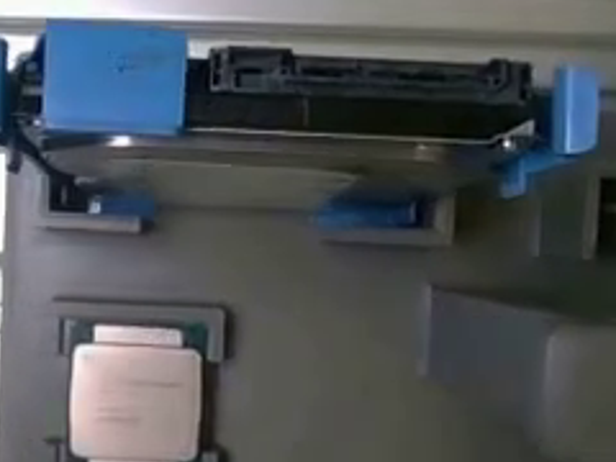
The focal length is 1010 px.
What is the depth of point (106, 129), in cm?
18.4
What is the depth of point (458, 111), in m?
0.189
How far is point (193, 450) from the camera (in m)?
0.328
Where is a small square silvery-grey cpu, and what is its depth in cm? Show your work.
Location: (137, 393)
Endpoints: (69, 407), (200, 411)
Size in pixels = sqrt((200 - 69)^2 + (411 - 407)^2) = 131 px
Real size: about 4.2 cm
Depth = focal length * real size / size in pixels = 1010 * 4.2 / 131 = 32.4 cm
